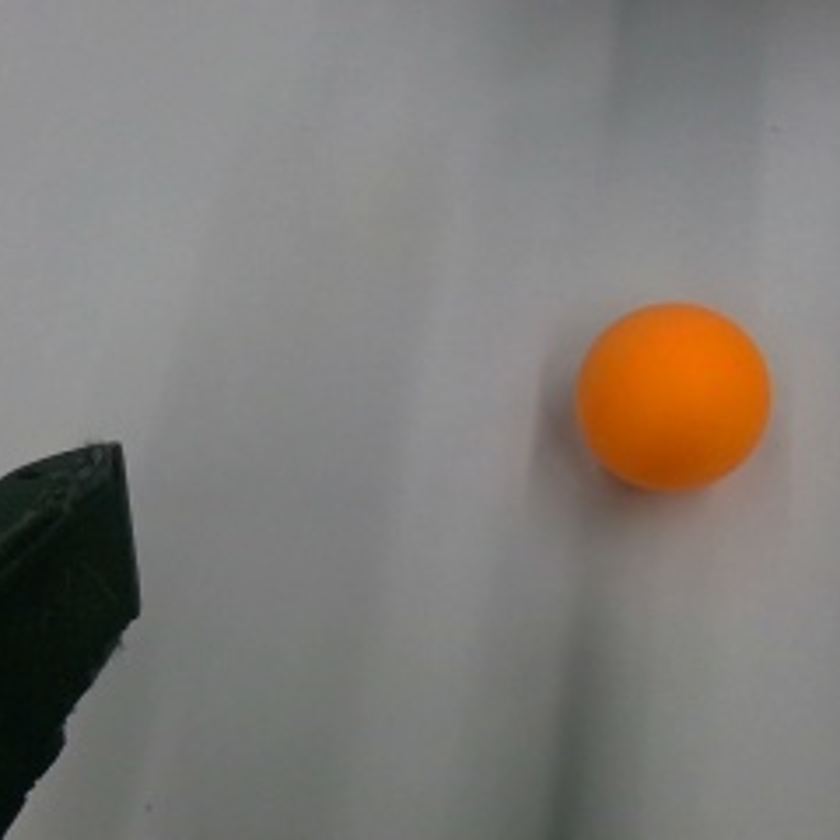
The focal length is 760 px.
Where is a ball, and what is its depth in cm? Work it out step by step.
Location: (670, 397)
Edge pixels: (575, 397), (771, 397)
Apparent size = 771 - 575 = 196 px
Actual size ≈ 3.9 cm
Depth = focal length * actual size / apparent size = 760 * 3.9 / 196 = 15.1 cm
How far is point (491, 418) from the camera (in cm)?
19.0
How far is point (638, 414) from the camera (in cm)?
15.2
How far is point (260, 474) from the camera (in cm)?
19.5
